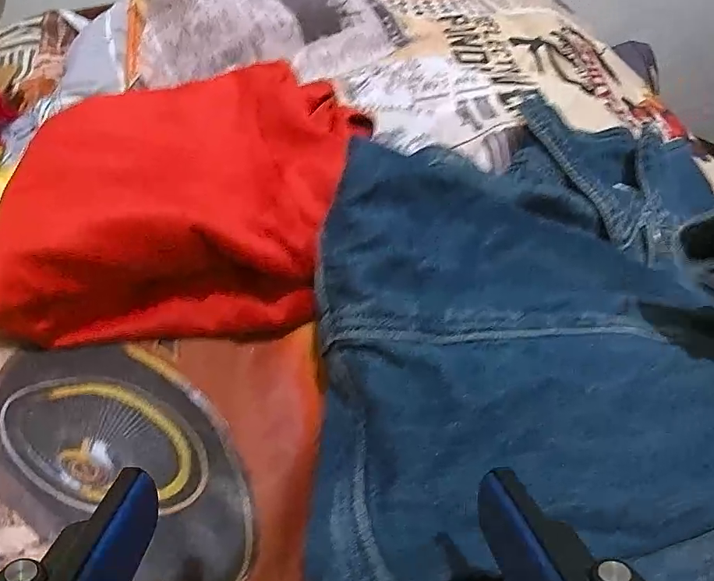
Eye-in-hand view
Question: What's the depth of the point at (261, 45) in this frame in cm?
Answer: 45.7

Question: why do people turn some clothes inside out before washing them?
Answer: it helps keep the colours from fading and protects the outer side.

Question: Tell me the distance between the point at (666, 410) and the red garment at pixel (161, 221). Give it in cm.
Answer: 24.3

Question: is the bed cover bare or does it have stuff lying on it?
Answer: it has clothes lying on it.

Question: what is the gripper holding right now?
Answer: nothing

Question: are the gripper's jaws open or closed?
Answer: open

